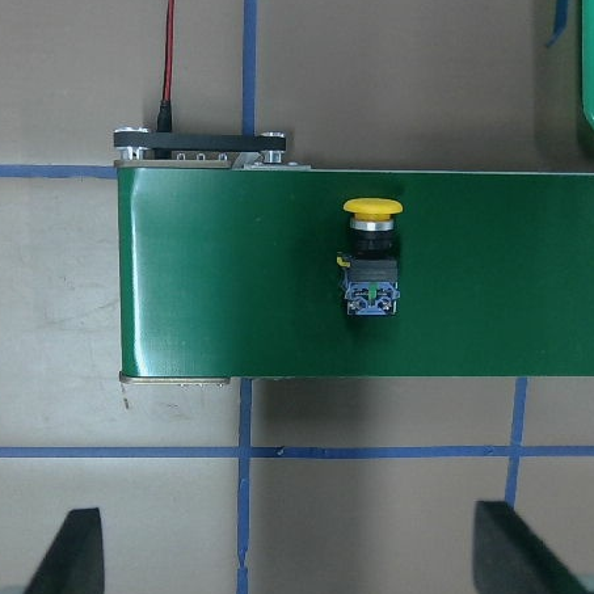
Tell me how much farther the gripper must advance to line up with the yellow button near (370, 209). -> 27.1 centimeters
In this picture, the yellow button near (370, 209) is left of the gripper or right? -> Right
which way in the cam pic up or down so the jaws face the yellow button near (370, 209) -> Up
